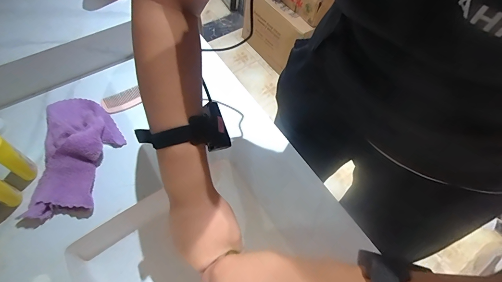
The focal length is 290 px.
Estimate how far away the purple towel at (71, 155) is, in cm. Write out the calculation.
Endpoints: (67, 99), (35, 228)
Physical size ~ 25.0 cm
Size in pixels = sqrt((67 - 35)**2 + (228 - 99)**2) = 133 px
Depth = focal length * physical size / size in pixels = 290 * 25.0 / 133 = 54.5 cm
